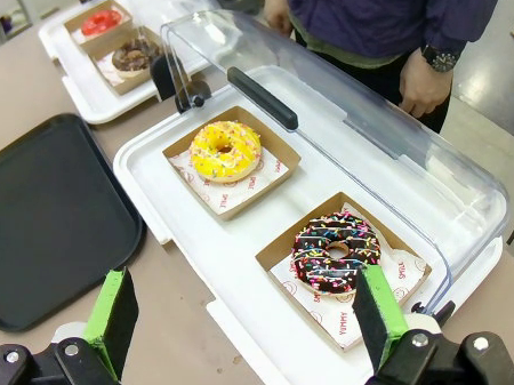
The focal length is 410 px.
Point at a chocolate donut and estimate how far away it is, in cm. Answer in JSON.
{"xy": [343, 232], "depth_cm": 42.7}
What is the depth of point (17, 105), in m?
0.72
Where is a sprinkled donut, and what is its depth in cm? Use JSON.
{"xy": [226, 150], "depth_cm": 54.6}
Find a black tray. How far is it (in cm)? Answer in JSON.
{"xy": [50, 218], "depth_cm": 53.4}
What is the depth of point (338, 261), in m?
0.41
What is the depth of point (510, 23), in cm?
220.6
